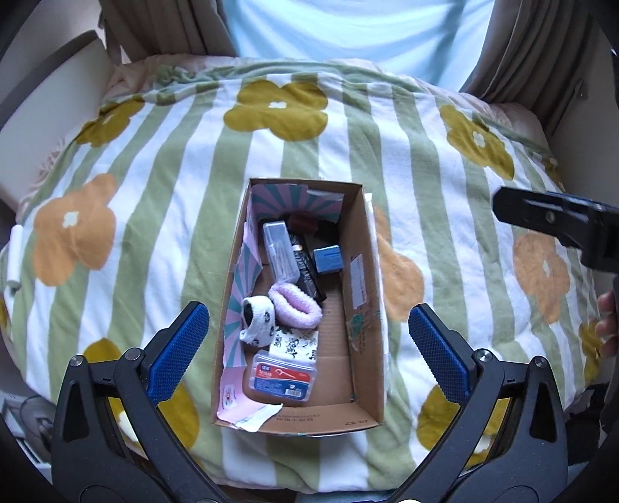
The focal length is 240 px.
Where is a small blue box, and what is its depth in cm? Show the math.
Location: (327, 260)
Edge pixels: (314, 262), (342, 257)
Span in the image = √((342 − 314)² + (262 − 257)²) = 28 px
True span ≈ 3.8 cm
Depth = focal length × true span ÷ span in the image = 240 × 3.8 ÷ 28 = 32.6 cm
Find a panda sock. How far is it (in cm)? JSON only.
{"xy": [258, 318], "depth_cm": 24.7}
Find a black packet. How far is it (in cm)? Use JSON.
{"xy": [308, 267], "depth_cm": 32.0}
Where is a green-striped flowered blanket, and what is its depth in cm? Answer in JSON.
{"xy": [162, 216], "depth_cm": 35.5}
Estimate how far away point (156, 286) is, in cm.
30.8
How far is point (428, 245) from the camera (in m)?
0.358
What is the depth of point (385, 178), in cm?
42.6
